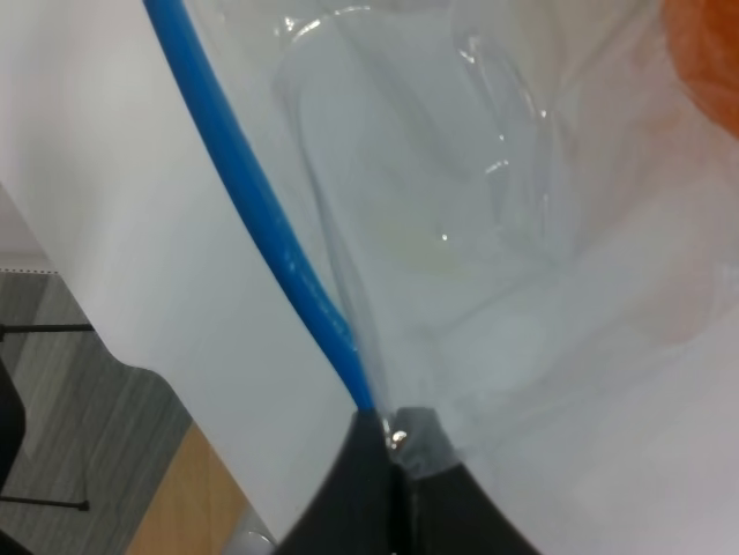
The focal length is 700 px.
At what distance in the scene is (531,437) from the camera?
0.239 m

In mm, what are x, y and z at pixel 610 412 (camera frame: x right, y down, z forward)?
(75, 42, 224)

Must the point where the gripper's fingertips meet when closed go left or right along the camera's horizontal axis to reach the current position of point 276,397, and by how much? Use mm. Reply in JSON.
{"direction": "left", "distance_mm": 47}

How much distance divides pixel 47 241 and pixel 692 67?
0.406 m

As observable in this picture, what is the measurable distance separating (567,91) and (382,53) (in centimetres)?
8.8

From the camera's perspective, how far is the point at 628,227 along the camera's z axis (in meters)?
0.222

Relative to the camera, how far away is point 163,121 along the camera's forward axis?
1.295ft

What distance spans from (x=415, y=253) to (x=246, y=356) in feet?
0.364

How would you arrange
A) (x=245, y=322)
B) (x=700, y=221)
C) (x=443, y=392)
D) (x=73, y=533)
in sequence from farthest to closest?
(x=73, y=533) > (x=245, y=322) > (x=443, y=392) > (x=700, y=221)

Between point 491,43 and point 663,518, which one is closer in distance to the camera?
point 663,518

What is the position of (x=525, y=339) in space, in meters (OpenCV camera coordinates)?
(0.053, 0.021, 0.243)

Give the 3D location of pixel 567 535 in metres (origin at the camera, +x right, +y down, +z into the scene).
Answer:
(0.064, 0.084, 0.232)

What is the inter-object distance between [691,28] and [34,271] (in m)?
1.412

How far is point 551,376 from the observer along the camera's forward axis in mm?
235

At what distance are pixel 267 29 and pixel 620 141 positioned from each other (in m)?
0.186

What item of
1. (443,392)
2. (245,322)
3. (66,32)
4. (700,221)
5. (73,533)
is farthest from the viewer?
(73,533)

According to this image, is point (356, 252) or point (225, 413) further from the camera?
point (225, 413)

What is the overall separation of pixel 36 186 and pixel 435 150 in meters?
0.332

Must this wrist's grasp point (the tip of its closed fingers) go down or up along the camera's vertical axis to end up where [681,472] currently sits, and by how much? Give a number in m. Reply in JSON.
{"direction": "down", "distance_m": 0.028}

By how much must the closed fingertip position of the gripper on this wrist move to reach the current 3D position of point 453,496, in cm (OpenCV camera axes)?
(0.8, -0.3, -3.2)

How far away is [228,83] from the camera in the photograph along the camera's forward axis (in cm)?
35.5

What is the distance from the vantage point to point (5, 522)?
199.1 cm

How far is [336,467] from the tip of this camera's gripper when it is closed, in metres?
0.026

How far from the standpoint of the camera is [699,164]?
21.2cm

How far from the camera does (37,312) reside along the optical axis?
193.6cm

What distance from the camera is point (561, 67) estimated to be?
0.242m
